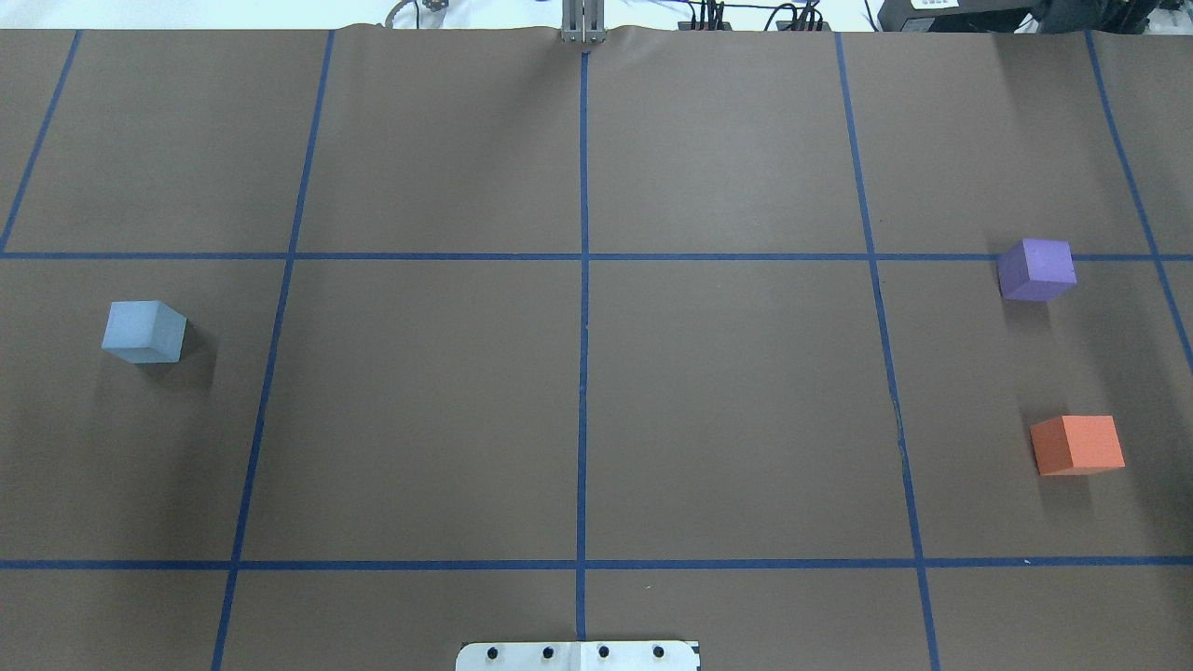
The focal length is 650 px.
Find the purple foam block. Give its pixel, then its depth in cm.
(1029, 269), 83.6 cm
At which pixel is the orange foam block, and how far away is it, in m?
(1075, 445), 0.755 m
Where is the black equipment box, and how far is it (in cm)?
(895, 16), 114.2 cm
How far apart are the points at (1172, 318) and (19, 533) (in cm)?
147.7
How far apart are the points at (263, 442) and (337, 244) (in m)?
0.28
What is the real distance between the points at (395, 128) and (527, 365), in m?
0.43
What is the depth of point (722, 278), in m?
0.89
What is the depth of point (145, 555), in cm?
75.5
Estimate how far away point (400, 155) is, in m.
0.95
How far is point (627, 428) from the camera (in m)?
0.82
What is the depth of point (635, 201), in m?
0.94
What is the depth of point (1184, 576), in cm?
76.5
